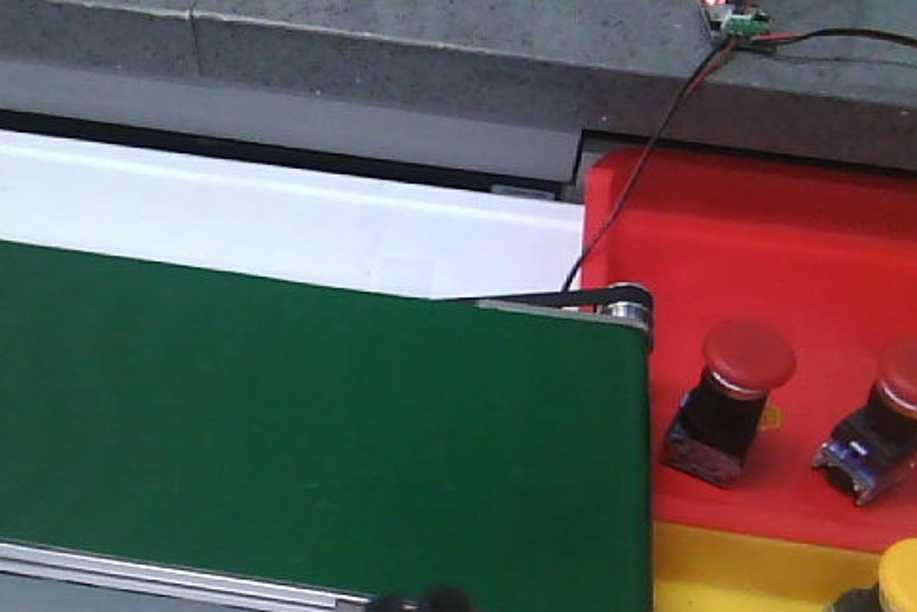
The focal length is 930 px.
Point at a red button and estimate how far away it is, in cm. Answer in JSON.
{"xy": [747, 353], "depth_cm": 38.7}
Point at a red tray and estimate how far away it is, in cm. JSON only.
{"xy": [857, 262], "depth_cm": 53.7}
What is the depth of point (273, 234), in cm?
54.3
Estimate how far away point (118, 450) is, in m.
0.359
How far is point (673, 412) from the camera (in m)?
0.462
